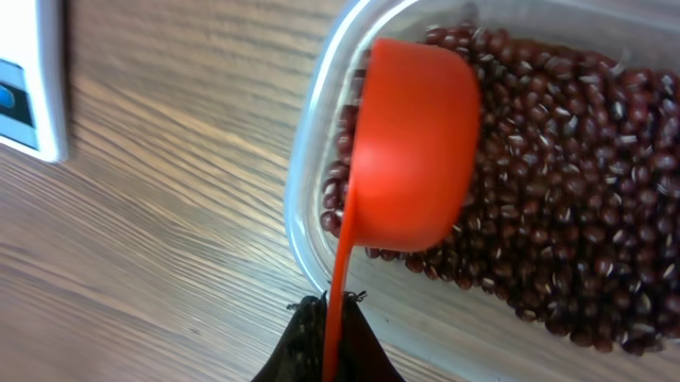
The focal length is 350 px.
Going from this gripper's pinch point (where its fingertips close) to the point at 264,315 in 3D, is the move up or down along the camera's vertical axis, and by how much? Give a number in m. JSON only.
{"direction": "down", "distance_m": 0.047}

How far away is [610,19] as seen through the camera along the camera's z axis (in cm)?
13.0

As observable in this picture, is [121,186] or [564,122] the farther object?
[121,186]

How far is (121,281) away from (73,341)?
0.334 ft

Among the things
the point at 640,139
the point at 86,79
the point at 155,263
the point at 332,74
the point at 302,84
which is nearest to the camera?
the point at 332,74

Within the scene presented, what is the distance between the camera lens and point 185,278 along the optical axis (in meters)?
0.236

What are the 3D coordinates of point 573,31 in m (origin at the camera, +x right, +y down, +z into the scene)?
(0.092, -0.062, 0.134)

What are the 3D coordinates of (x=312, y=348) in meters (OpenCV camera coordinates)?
(-0.005, 0.030, 0.064)

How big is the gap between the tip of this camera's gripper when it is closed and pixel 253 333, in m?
0.161

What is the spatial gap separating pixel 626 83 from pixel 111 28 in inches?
9.76

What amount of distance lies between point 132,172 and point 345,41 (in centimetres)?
19.2

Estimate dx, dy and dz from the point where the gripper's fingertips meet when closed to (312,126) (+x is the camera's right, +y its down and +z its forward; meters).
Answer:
(-0.007, -0.053, 0.006)

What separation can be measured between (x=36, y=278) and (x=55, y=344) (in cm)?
6.7

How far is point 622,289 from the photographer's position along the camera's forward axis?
0.393 feet

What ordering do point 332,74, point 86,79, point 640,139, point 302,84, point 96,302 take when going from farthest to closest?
point 96,302 → point 86,79 → point 302,84 → point 640,139 → point 332,74

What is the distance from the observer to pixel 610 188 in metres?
0.124

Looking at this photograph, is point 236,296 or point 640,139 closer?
point 640,139

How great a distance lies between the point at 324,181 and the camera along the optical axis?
11.3 centimetres

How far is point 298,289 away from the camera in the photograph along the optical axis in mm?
209

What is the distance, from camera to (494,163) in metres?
0.133

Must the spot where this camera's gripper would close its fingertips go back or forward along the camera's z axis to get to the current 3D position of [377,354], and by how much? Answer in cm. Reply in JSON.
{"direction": "back", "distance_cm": 3.3}

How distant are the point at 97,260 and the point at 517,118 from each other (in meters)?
0.293

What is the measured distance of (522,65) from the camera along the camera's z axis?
0.121m

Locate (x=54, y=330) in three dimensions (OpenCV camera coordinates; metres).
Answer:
(-0.250, 0.125, 0.303)

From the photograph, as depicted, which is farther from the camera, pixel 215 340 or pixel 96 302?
pixel 96 302

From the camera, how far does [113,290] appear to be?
0.263 metres

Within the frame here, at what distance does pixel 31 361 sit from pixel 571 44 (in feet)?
1.590
